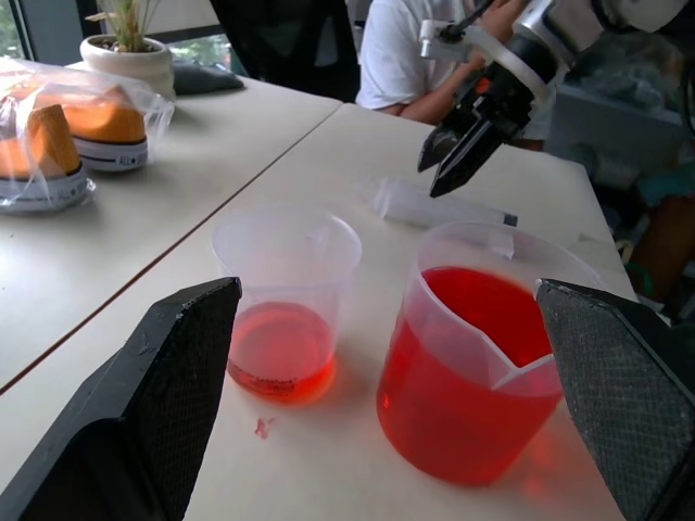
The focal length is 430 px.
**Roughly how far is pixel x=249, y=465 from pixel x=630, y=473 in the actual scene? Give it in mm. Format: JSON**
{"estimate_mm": 179}

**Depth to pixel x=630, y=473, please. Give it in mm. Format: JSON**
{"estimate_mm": 67}

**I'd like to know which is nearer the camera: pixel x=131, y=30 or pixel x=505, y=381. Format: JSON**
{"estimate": "pixel x=505, y=381"}

